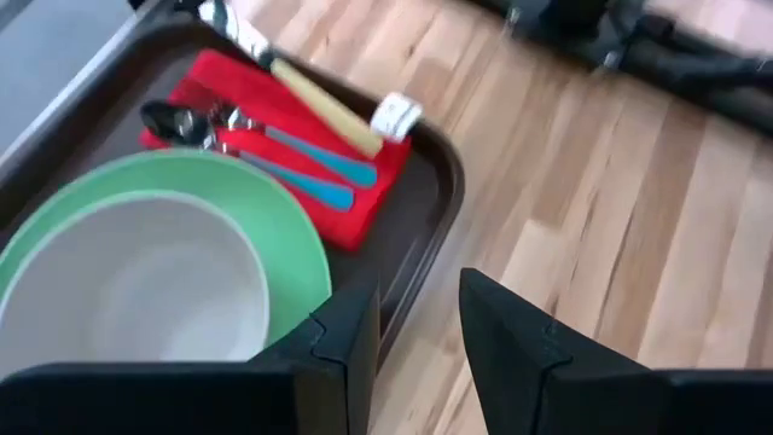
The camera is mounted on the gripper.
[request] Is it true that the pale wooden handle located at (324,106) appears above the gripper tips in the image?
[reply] Yes.
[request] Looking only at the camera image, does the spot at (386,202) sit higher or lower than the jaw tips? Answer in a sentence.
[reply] The spot at (386,202) is higher in the camera image.
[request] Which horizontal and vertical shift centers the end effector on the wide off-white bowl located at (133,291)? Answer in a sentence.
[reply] The move is 21.4 centimetres left and 10.2 centimetres down.
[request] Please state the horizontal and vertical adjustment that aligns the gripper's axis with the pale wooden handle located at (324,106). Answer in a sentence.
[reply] Go 7.2 centimetres left and 3.2 centimetres up.
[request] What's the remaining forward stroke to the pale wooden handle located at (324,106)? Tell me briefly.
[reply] Close to 28.5 centimetres.
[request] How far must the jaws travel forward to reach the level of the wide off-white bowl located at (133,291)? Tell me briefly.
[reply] Close to 17.3 centimetres.
